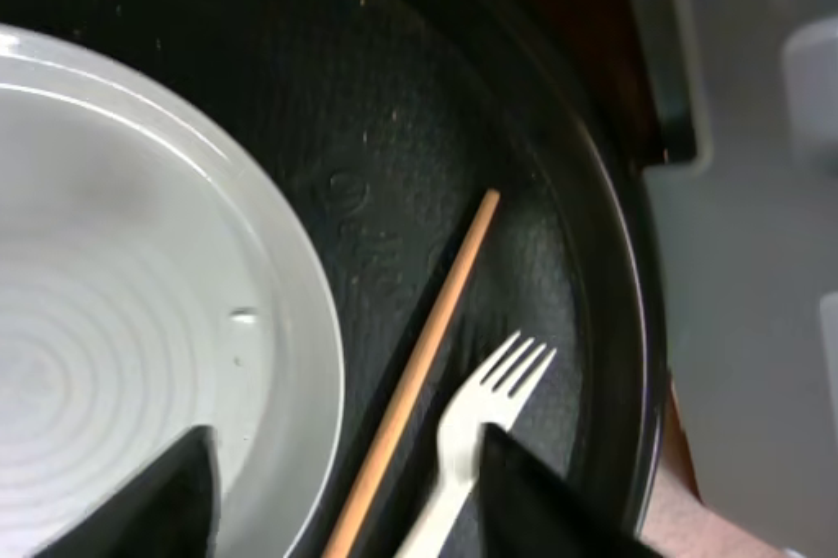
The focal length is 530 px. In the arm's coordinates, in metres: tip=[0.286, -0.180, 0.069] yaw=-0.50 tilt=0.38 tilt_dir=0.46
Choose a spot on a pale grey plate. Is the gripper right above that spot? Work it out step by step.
Pale grey plate: pixel (20, 329)
Spot straight below the gripper: (292, 340)
Gap right in the image ≈ -0.075 m
Gap up in the image ≈ 0.008 m
Image right, in the arm's axes = (cos(yaw), sin(yaw)) = (cos(-0.50), sin(-0.50)) = (0.878, -0.479)
Image up, in the arm's axes = (-sin(yaw), cos(yaw)) = (0.479, 0.878)
Move = gap right × image right + gap up × image up = -0.075 × (0.878, -0.479) + 0.008 × (0.479, 0.878) = (-0.062, 0.043) m
Target = tip + move = (0.286, -0.180) + (-0.062, 0.043) = (0.224, -0.137) m
Length of the move = √((-0.062)² + 0.043²) = 0.075 m
Lined up (within 0.02 m)? 0.075 ≥ 0.02, so no
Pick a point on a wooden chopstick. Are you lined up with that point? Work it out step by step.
Wooden chopstick: pixel (423, 354)
Spot straight below the gripper: (292, 340)
Gap right in the image ≈ 0.042 m
Gap up in the image ≈ -0.007 m
Image right, in the arm's axes = (cos(yaw), sin(yaw)) = (cos(-0.50), sin(-0.50)) = (0.878, -0.479)
Image up, in the arm's axes = (-sin(yaw), cos(yaw)) = (0.479, 0.878)
Move = gap right × image right + gap up × image up = 0.042 × (0.878, -0.479) + (-0.007) × (0.479, 0.878) = (0.034, -0.026) m
Target = tip + move = (0.286, -0.180) + (0.034, -0.026) = (0.320, -0.206) m
Length of the move = √(0.034² + (-0.026)²) = 0.043 m
Lined up (within 0.02 m)? 0.043 ≥ 0.02, so no
